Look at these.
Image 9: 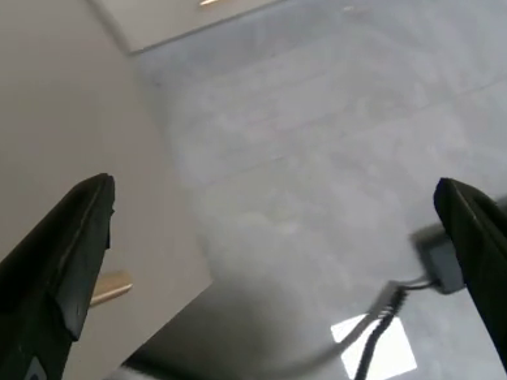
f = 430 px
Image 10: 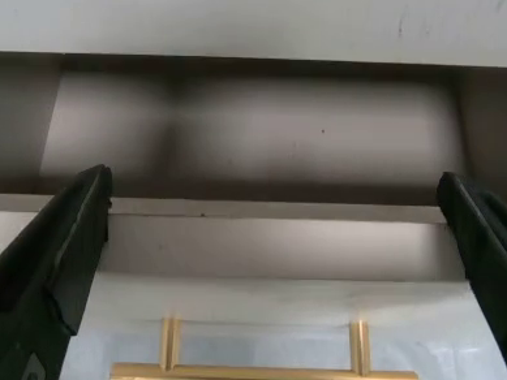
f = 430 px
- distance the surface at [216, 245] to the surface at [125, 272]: 3.1 cm
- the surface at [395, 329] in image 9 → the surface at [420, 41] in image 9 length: 51.6 cm
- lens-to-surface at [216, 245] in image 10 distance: 14.1 cm
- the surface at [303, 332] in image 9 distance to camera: 73.5 cm
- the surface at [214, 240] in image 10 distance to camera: 14.1 cm
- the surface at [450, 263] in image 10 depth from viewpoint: 14.0 cm
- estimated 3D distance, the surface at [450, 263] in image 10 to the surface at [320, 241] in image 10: 4.2 cm
